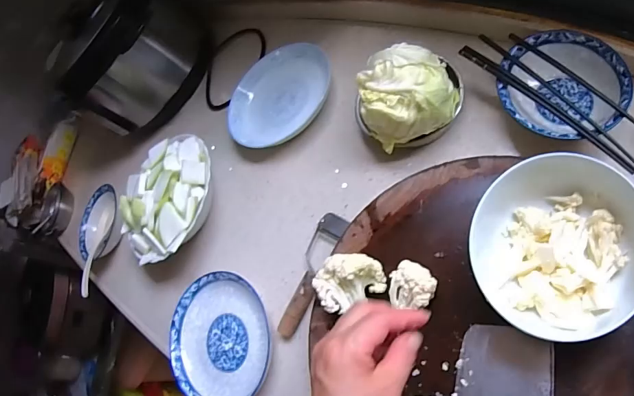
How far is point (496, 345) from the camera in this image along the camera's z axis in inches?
13.07

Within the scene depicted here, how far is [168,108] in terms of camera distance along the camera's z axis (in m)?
0.753

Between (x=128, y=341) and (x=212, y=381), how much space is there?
771mm

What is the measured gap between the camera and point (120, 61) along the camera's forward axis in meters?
0.713

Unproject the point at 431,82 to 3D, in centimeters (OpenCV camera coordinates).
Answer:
(11.2, -12.3, 41.8)

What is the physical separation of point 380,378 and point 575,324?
0.556ft

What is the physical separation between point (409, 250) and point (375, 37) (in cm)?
35.5

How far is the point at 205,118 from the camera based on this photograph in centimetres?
72.3

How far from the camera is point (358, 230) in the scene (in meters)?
0.442

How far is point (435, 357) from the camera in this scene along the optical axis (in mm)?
359

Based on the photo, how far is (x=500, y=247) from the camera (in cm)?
34.4

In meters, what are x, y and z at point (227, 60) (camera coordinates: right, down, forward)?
(-0.172, -0.254, 0.743)

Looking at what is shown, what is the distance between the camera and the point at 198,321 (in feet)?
1.869

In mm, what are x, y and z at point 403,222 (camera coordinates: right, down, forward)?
(87, 25, 419)

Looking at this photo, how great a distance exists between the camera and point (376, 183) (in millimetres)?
508
